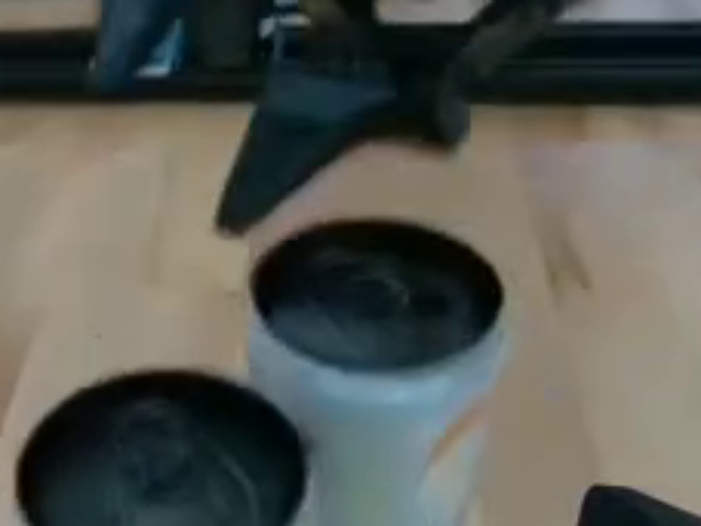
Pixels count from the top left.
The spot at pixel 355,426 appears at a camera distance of 0.21 meters.
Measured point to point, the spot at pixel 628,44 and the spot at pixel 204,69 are 0.26 meters apart.
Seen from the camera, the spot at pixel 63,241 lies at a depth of 0.50 meters.
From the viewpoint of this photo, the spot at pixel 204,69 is 0.63 meters away.
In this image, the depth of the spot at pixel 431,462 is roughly 0.22 meters.
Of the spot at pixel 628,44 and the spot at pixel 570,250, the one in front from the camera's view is the spot at pixel 570,250.
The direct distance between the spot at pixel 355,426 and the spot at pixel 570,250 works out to 0.33 meters.
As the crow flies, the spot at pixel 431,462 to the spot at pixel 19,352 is 0.26 meters.
